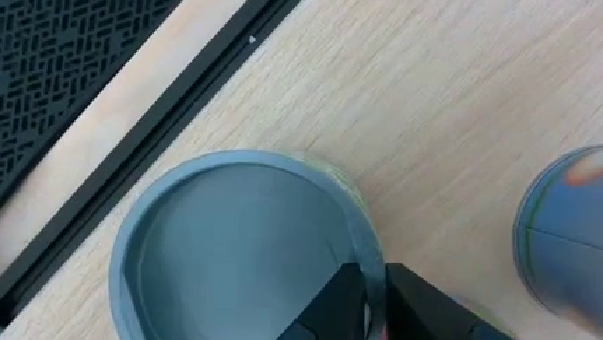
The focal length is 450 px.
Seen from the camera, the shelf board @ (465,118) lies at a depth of 6.2 in.
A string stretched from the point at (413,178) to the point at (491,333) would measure 3.7 in.
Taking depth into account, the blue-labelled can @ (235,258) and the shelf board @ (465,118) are 3.7 in apart.
